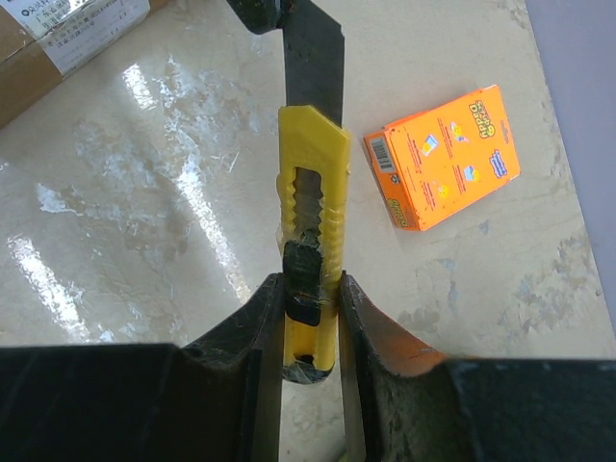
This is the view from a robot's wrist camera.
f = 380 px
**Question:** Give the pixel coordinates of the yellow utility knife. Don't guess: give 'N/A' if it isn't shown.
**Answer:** (313, 173)

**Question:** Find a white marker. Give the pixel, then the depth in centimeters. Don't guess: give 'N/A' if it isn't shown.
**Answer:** N/A

